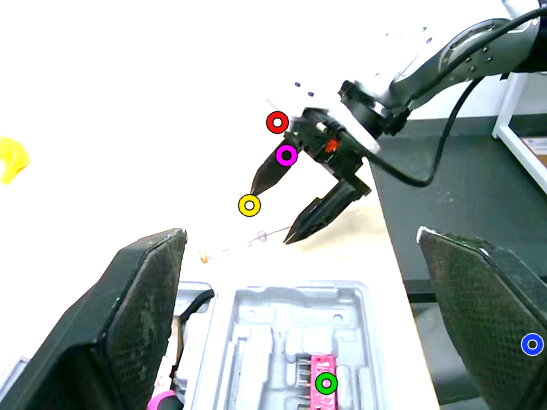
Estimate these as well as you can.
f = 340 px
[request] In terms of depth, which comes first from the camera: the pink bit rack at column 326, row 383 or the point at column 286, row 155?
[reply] the pink bit rack at column 326, row 383
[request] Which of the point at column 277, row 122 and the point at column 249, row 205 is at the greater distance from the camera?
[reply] The farther one is the point at column 249, row 205.
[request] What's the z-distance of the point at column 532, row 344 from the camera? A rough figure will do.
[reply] Approximately 60 millimetres.
